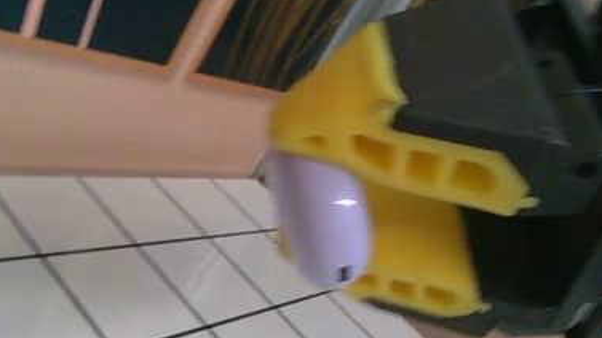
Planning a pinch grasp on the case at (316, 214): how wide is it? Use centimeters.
2.4 cm
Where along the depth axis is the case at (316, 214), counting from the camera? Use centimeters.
16.3 cm
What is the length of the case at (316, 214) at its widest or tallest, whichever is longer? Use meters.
0.035 m
